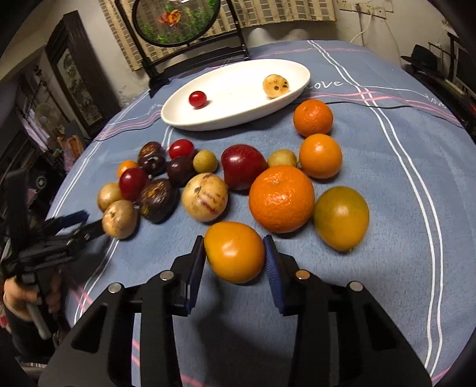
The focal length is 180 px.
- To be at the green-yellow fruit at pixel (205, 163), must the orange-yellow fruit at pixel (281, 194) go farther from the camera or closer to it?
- farther
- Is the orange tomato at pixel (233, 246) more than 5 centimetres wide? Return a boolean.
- false
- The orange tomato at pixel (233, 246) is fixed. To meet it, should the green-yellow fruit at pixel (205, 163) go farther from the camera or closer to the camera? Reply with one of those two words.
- closer
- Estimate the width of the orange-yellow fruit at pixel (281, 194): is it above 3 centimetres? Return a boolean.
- true
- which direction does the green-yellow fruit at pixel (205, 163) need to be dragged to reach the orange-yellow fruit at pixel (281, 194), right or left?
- right
